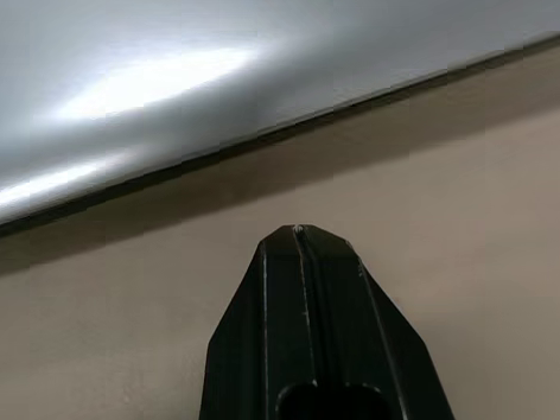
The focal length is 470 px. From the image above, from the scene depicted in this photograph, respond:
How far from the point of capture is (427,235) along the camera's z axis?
88 millimetres

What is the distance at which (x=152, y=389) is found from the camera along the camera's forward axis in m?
0.08

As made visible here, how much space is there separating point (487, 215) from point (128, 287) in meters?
0.07

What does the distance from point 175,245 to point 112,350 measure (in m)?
0.02

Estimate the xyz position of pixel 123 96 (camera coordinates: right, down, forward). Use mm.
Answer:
(-29, -21, 86)

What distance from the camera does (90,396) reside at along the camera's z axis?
0.269 ft

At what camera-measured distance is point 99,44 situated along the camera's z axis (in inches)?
3.34

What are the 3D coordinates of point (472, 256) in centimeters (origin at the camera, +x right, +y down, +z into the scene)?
(3.5, 0.9, 8.6)

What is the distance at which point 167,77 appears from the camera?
0.09 metres

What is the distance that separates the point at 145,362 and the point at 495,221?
2.75 inches

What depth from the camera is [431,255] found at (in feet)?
0.28

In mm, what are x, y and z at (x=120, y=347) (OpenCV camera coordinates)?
(-29, 25, 85)

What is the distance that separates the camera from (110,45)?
0.09 m

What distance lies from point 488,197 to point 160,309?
6.6cm

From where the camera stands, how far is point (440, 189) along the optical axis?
9.2cm

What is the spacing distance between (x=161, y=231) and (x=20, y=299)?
0.099 ft

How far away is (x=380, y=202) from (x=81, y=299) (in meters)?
0.06

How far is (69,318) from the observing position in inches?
3.41
